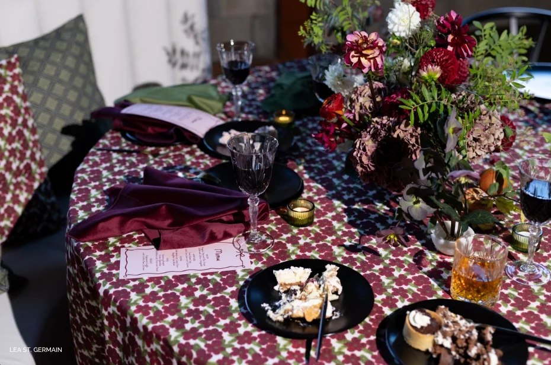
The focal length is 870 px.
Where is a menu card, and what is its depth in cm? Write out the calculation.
Pixel: (181, 260)
Edge pixels: (121, 264), (247, 257)
Size in the image = sqrt((247 - 121)**2 + (264 - 257)**2) = 126 px
Actual size ~ 19.4 cm
Depth = focal length * actual size / size in the image = 870 * 19.4 / 126 = 134.0 cm
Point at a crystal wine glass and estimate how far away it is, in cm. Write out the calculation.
Pixel: (252, 181)
Edge pixels: (251, 133), (253, 251)
Size in the image = sqrt((253 - 251)**2 + (251 - 133)**2) = 118 px
Actual size ~ 18.3 cm
Depth = focal length * actual size / size in the image = 870 * 18.3 / 118 = 134.9 cm
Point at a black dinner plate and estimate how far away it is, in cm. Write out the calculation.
Pixel: (292, 329)
Edge pixels: (244, 300), (374, 300)
Size in the image = 374 - 244 = 130 px
Actual size ~ 18.1 cm
Depth = focal length * actual size / size in the image = 870 * 18.1 / 130 = 121.1 cm
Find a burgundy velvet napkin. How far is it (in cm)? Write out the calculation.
Pixel: (171, 213)
Edge pixels: (71, 228), (269, 208)
Size in the image = sqrt((269 - 71)**2 + (228 - 208)**2) = 199 px
Actual size ~ 31.8 cm
Depth = focal length * actual size / size in the image = 870 * 31.8 / 199 = 139.0 cm
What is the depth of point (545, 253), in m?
1.353
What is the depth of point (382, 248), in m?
1.370
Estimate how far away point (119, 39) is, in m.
2.358
